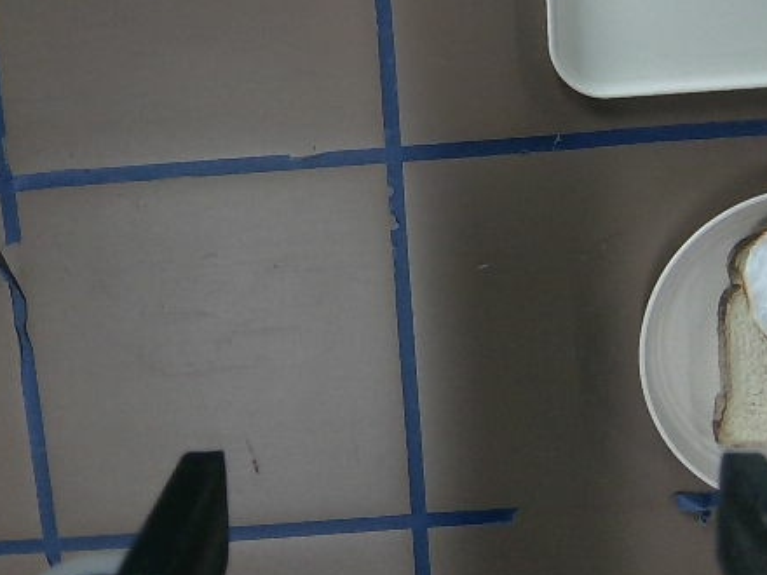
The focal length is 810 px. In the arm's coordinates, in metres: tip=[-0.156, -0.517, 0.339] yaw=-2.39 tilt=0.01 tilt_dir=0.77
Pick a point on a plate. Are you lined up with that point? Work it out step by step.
Plate: pixel (680, 375)
Spot straight below the gripper: (428, 215)
Offset right in the image ≈ 0.158 m
Offset up in the image ≈ -0.104 m
Image right, in the arm's axes = (cos(yaw), sin(yaw)) = (cos(-2.39), sin(-2.39)) = (-0.731, -0.683)
Image up, in the arm's axes = (-sin(yaw), cos(yaw)) = (0.683, -0.731)
Move = offset right × image right + offset up × image up = 0.158 × (-0.731, -0.683) + (-0.104) × (0.683, -0.731) = (-0.187, -0.032) m
Goal = tip + move = (-0.156, -0.517) + (-0.187, -0.032) = (-0.343, -0.549) m
Distance to move = √((-0.187)² + (-0.032)²) = 0.190 m
Lined up (within 0.02 m)? 0.190 ≥ 0.02, so no
